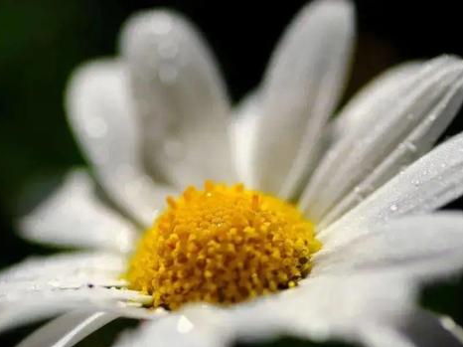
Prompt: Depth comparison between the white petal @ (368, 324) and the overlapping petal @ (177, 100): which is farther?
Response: overlapping petal

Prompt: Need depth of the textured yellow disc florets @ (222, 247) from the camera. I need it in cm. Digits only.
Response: 10.0

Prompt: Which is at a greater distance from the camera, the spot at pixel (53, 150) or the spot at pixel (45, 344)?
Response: spot at pixel (53, 150)

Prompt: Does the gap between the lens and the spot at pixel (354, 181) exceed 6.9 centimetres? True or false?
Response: True

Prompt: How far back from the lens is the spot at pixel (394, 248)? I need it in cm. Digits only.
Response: 8.7

